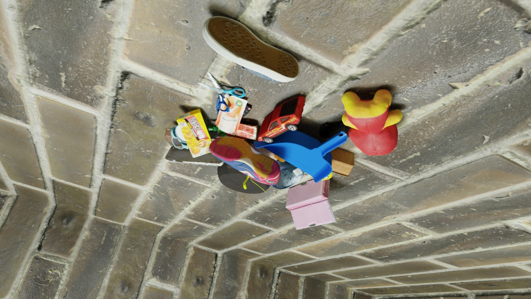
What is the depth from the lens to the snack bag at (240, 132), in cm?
117.0
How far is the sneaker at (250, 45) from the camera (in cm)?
83.8
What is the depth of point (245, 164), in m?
1.12
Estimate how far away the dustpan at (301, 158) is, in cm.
109.5
